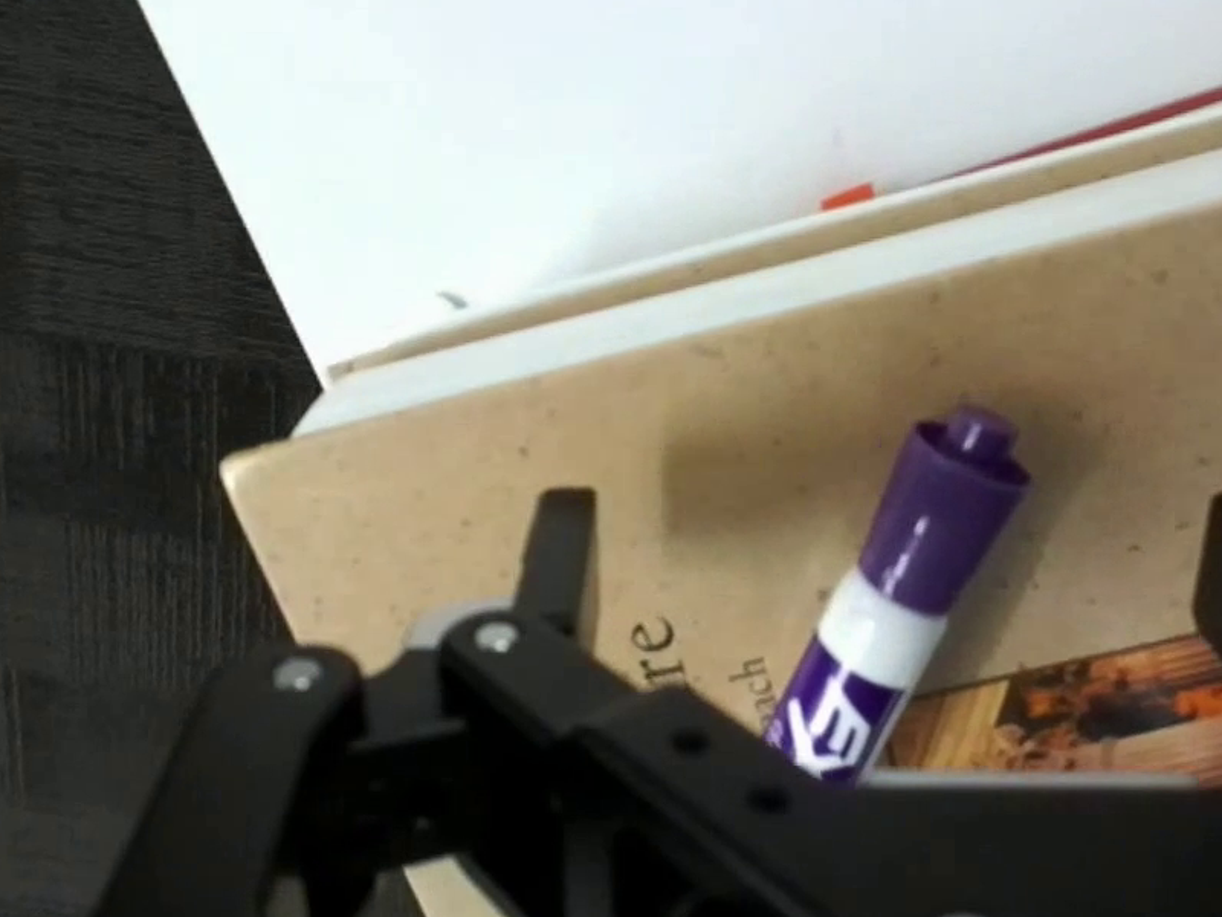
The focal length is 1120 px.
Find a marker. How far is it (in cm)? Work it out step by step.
Position in the image: (953, 492)
Opposite edges: (855, 567), (945, 617)
Size in the image = √((945 − 855)² + (617 − 567)²) = 103 px
Physical size ≈ 1.5 cm
Depth = focal length × physical size ÷ size in the image = 1120 × 1.5 ÷ 103 = 16.3 cm
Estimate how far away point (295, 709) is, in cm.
10.1
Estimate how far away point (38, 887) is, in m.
1.130
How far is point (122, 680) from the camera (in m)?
1.039
